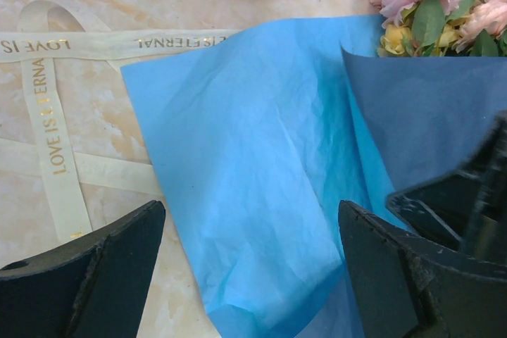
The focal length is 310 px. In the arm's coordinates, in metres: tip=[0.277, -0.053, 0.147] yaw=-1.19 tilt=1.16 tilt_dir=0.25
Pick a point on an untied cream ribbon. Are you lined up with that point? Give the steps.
Untied cream ribbon: pixel (52, 134)
Going straight down, the gripper lands at: (208, 228)
Error right in the image ~ -0.134 m
Error up in the image ~ 0.074 m
Image right, in the arm's axes = (cos(yaw), sin(yaw)) = (cos(-1.19), sin(-1.19)) = (0.372, -0.928)
Image up, in the arm's axes = (-sin(yaw), cos(yaw)) = (0.928, 0.372)
Move = error right * image right + error up * image up = -0.134 * (0.372, -0.928) + 0.074 * (0.928, 0.372) = (0.019, 0.152) m
Goal = tip + move = (0.277, -0.053) + (0.019, 0.152) = (0.296, 0.099) m
Distance to move = sqrt(0.019**2 + 0.152**2) = 0.153 m
Lined up (within 0.02 m)? 0.153 >= 0.02, so no
